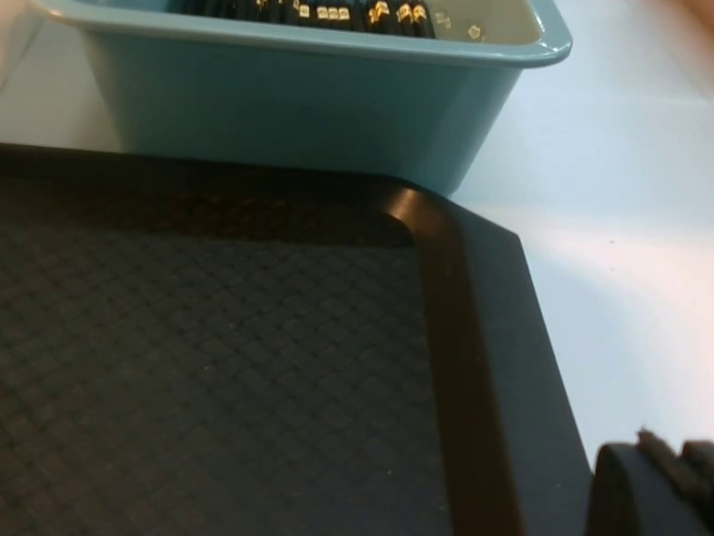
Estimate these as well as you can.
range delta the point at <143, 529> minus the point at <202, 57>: -9.3 centimeters
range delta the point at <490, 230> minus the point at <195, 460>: 8.7 centimeters
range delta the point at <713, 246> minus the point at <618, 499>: 32.5 centimeters
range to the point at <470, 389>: 30.3 centimeters
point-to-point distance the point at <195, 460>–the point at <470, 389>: 10.2 centimeters
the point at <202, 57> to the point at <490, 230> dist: 14.5 centimeters
